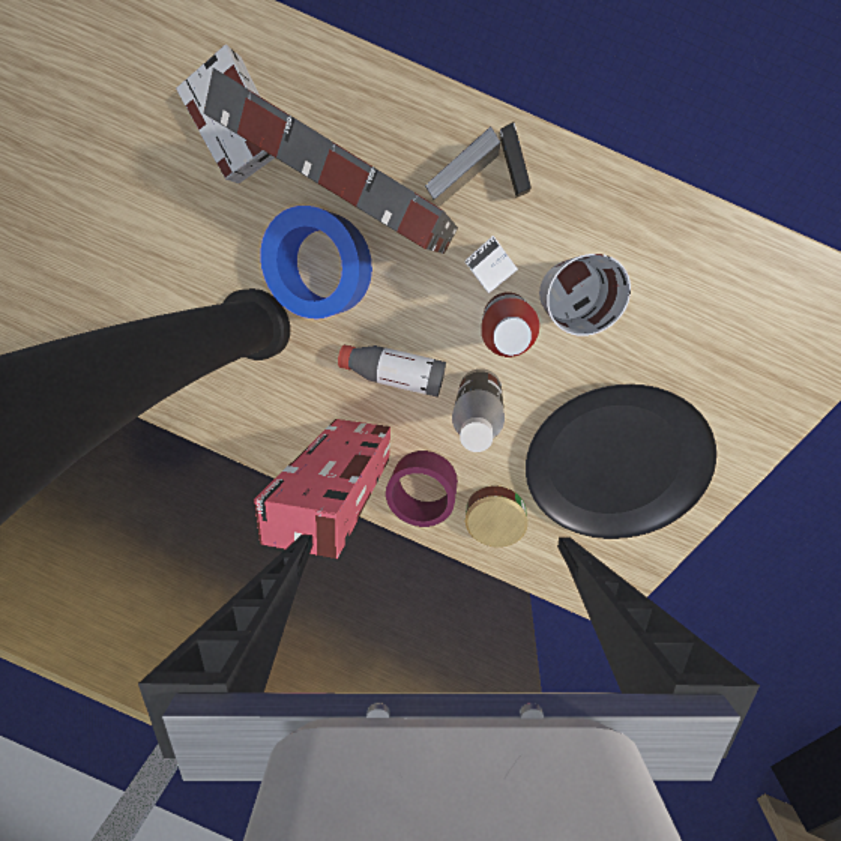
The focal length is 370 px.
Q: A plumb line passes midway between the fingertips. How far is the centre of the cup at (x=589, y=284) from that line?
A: 13.1 cm
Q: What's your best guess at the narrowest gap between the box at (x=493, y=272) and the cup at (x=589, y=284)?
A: 3.2 cm
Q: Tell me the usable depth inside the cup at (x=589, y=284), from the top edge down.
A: 8.4 cm
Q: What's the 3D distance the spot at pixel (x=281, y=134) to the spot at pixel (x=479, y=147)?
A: 17.5 cm
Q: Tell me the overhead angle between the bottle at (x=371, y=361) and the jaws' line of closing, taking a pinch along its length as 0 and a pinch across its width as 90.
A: 10 degrees
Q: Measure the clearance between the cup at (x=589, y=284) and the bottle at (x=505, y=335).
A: 1.1 cm
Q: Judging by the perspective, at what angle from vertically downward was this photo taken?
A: 25 degrees
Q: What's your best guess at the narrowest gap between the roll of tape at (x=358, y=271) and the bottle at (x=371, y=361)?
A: 3.6 cm
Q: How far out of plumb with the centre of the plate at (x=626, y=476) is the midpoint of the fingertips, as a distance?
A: 22.5 cm
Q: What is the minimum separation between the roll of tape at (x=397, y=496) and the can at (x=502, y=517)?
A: 2.1 cm
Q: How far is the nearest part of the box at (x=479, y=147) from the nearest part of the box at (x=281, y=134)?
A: 0.8 cm
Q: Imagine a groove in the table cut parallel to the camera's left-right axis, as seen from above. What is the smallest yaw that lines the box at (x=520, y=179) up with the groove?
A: 68 degrees
